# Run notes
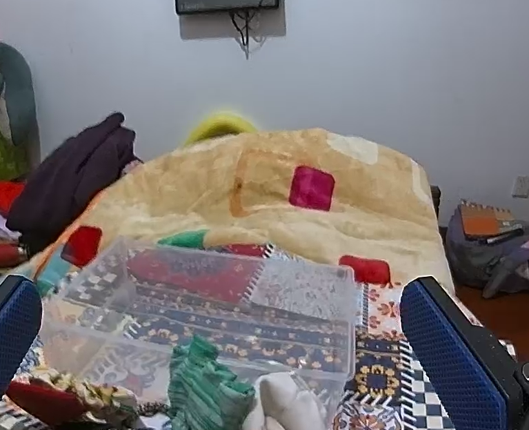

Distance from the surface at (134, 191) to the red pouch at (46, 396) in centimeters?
68.9

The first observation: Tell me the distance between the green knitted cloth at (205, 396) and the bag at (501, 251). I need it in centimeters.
134.0

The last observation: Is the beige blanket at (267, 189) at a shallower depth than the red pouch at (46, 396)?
No

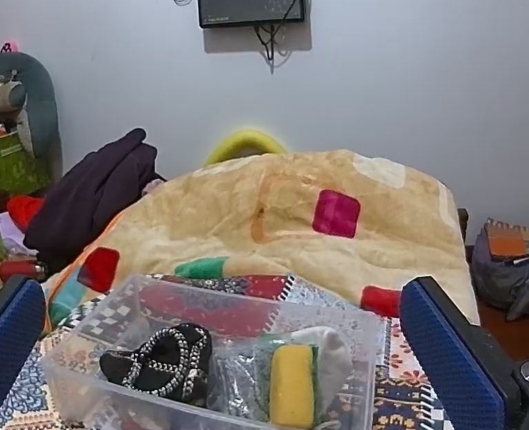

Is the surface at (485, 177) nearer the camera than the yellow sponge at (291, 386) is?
No

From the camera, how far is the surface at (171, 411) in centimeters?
27.7

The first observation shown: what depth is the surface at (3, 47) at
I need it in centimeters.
155.3

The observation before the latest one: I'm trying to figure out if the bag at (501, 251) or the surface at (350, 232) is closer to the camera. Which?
surface at (350, 232)

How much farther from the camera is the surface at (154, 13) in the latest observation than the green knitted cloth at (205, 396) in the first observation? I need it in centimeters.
126.8

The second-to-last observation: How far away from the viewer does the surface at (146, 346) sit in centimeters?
30.1

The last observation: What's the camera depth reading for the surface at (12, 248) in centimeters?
103.1

